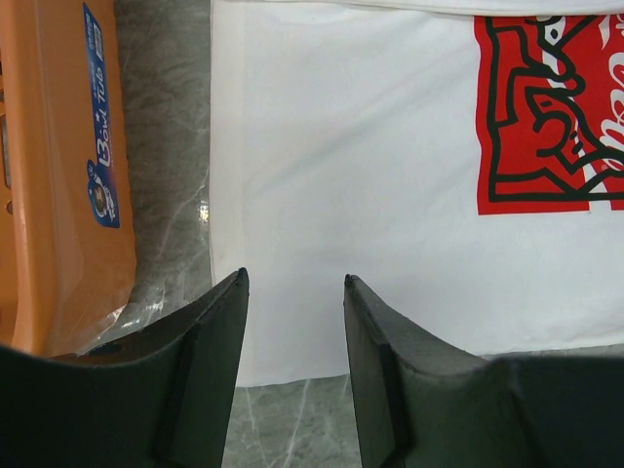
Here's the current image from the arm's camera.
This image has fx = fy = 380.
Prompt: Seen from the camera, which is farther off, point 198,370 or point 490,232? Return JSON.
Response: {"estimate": "point 490,232"}

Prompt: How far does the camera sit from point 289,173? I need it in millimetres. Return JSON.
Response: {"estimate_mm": 300}

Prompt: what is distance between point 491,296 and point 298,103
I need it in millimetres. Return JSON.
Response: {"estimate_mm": 224}

